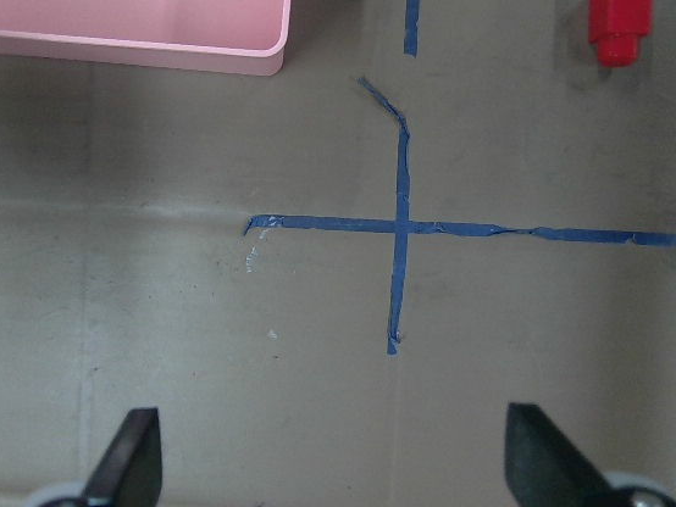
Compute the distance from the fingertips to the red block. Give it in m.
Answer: 0.39
